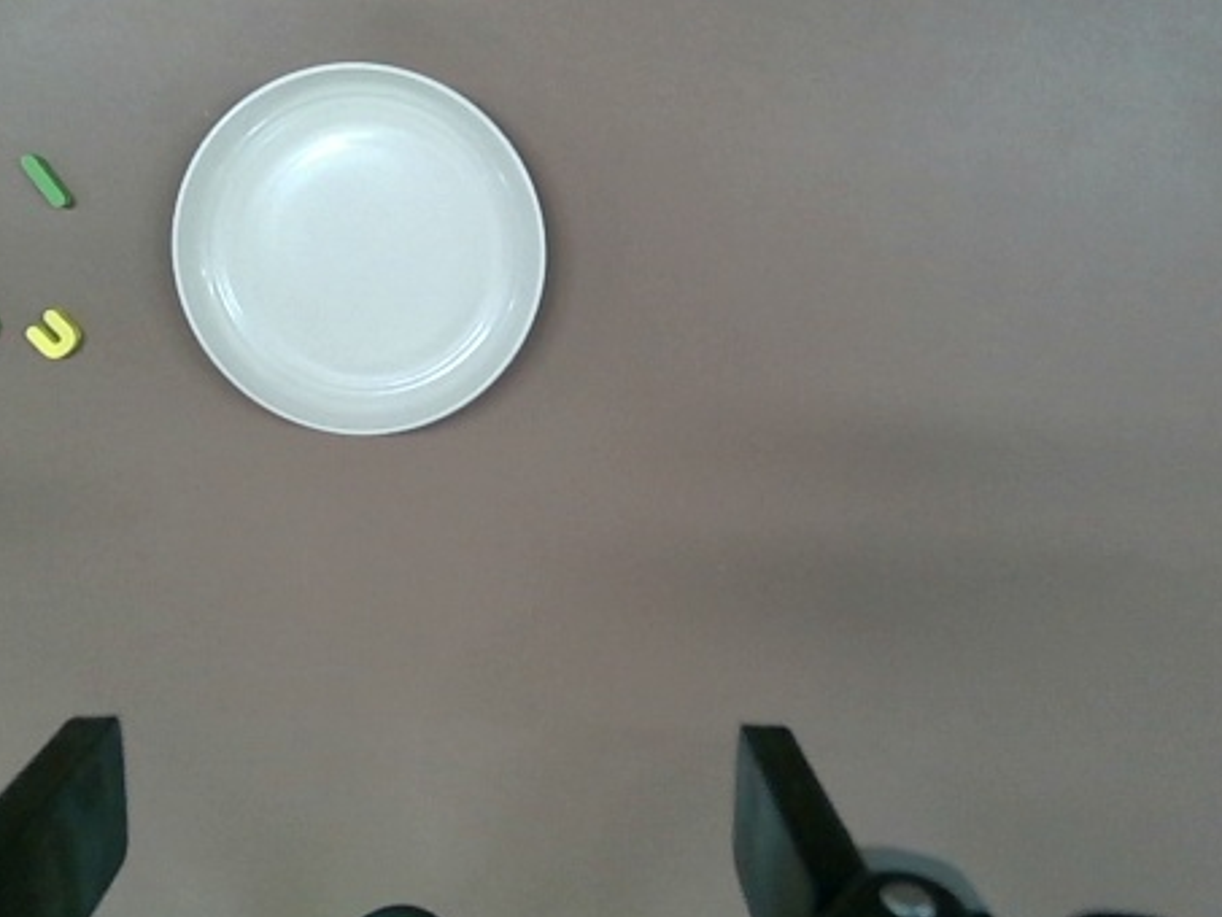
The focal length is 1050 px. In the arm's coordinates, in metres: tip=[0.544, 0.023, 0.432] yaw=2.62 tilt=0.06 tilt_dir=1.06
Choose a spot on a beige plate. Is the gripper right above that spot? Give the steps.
Beige plate: at (362, 249)
Going straight down, the gripper lands at: (480, 340)
Offset right in the image ≈ -0.065 m
Offset up in the image ≈ 0.050 m
Image right, in the arm's axes = (cos(yaw), sin(yaw)) = (cos(2.62), sin(2.62)) = (-0.867, 0.498)
Image up, in the arm's axes = (-sin(yaw), cos(yaw)) = (-0.498, -0.867)
Move = offset right * image right + offset up * image up = -0.065 * (-0.867, 0.498) + 0.050 * (-0.498, -0.867) = (0.031, -0.076) m
Target = tip + move = (0.544, 0.023) + (0.031, -0.076) = (0.575, -0.053) m
Length of the move = sqrt(0.031^2 + (-0.076)^2) = 0.082 m
Lined up (within 0.02 m)? 0.082 >= 0.02, so no
